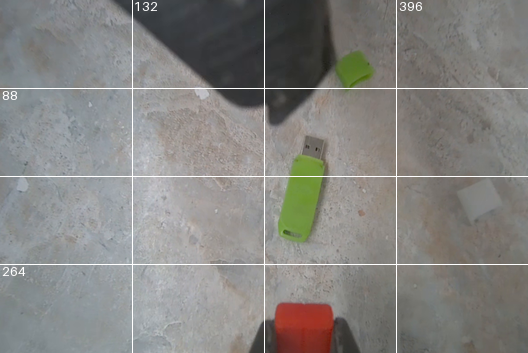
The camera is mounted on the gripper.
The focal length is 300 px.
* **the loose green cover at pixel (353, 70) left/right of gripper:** right
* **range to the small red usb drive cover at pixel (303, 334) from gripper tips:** 1.3 cm
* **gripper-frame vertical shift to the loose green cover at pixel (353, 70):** up: 4.9 cm
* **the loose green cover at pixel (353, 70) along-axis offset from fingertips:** 12.9 cm
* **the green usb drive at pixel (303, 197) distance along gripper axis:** 8.0 cm
